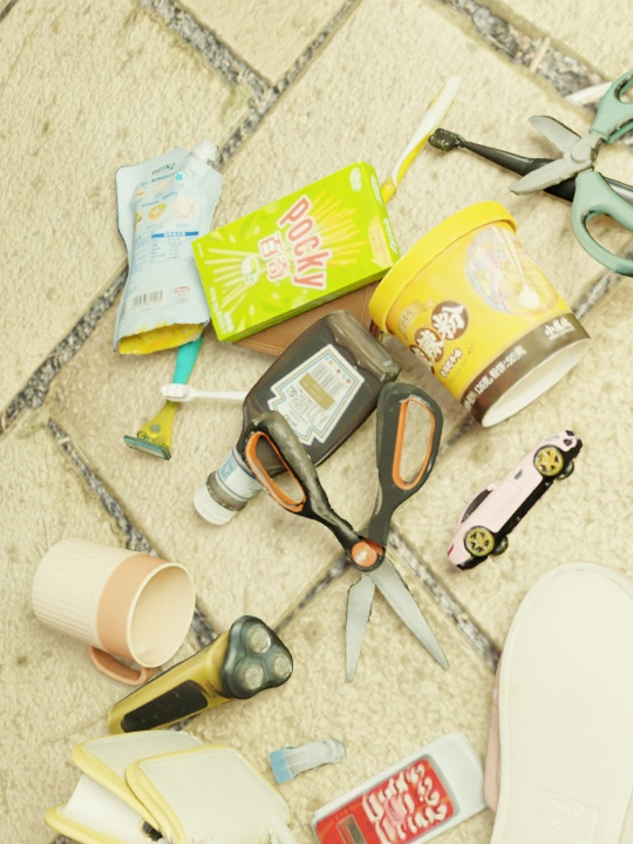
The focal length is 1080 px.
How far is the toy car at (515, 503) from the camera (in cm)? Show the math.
Edge pixels: (570, 430), (454, 565)
Actual size: about 12.2 cm
Size in the image = sqrt((570 - 454)^2 + (565 - 430)^2) = 178 px
Depth = focal length * actual size / size in the image = 1080 * 12.2 / 178 = 74.0 cm
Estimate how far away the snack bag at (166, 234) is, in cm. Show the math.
Edge pixels: (169, 151), (166, 348)
Actual size: about 16.7 cm
Size in the image = sqrt((169 - 166)^2 + (348 - 151)^2) = 197 px
Depth = focal length * actual size / size in the image = 1080 * 16.7 / 197 = 91.6 cm
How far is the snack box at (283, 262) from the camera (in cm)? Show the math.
Edge pixels: (203, 292), (387, 212)
Actual size: about 15.2 cm
Size in the image = sqrt((387 - 203)^2 + (292 - 212)^2) = 201 px
Depth = focal length * actual size / size in the image = 1080 * 15.2 / 201 = 81.7 cm
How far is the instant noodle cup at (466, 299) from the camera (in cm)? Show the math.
Edge pixels: (416, 242), (557, 383)
Actual size: about 13.7 cm
Size in the image = sqrt((557 - 416)^2 + (383 - 242)^2) = 199 px
Depth = focal length * actual size / size in the image = 1080 * 13.7 / 199 = 74.4 cm
